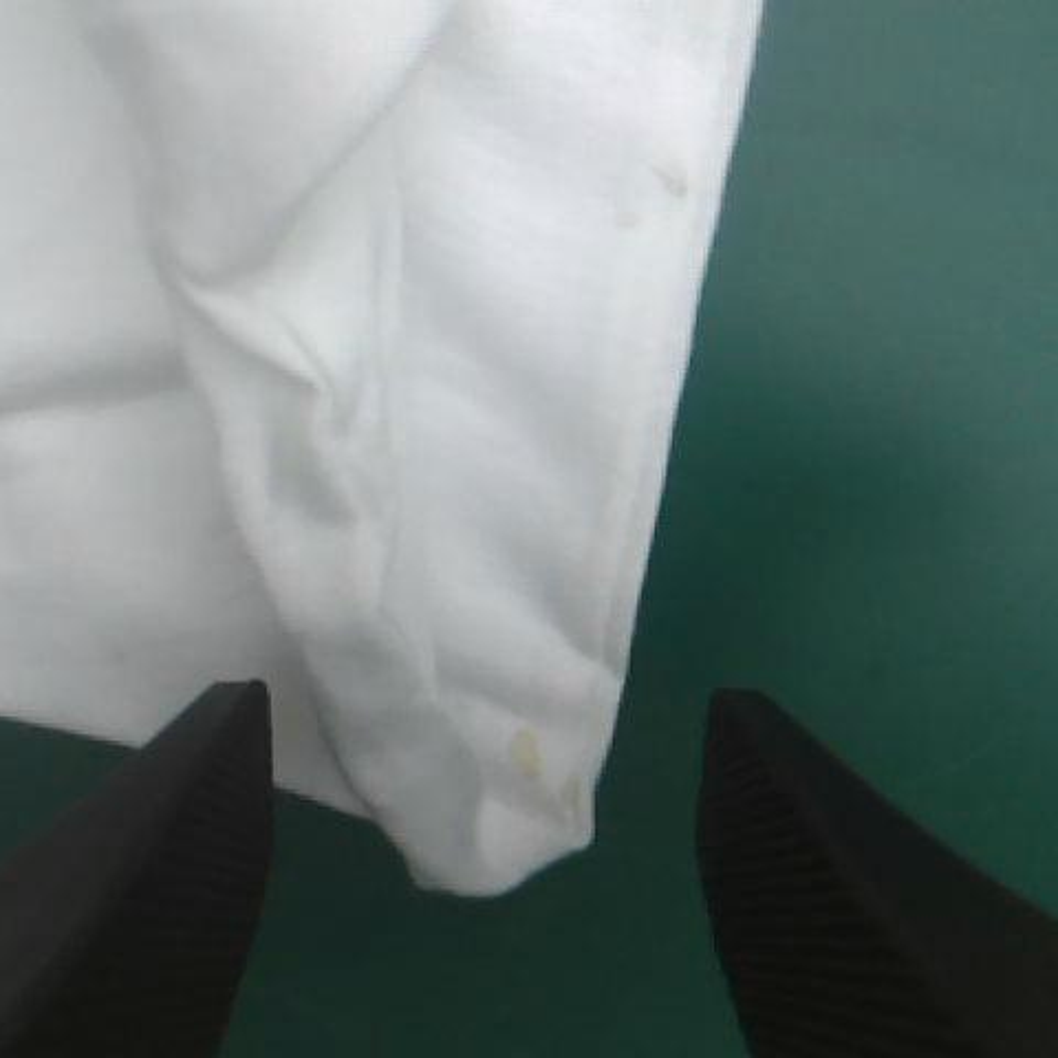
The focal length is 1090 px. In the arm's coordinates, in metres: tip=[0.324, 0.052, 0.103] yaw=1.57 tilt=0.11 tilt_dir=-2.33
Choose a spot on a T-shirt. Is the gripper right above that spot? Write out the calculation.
T-shirt: at (477, 796)
Where the gripper would land: (495, 688)
Error right in the image ≈ -0.001 m
Error up in the image ≈ -0.012 m
Image right, in the arm's axes = (cos(yaw), sin(yaw)) = (cos(1.57), sin(1.57)) = (0.001, 1.000)
Image up, in the arm's axes = (-sin(yaw), cos(yaw)) = (-1.000, 0.001)
Move = error right × image right + error up × image up = -0.001 × (0.001, 1.000) + (-0.012) × (-1.000, 0.001) = (0.012, -0.001) m
Goal = tip + move = (0.324, 0.052) + (0.012, -0.001) = (0.336, 0.051) m
Distance to move = √(0.012² + (-0.001)²) = 0.012 m
Lined up (within 0.02 m)? 0.012 < 0.02, so yes
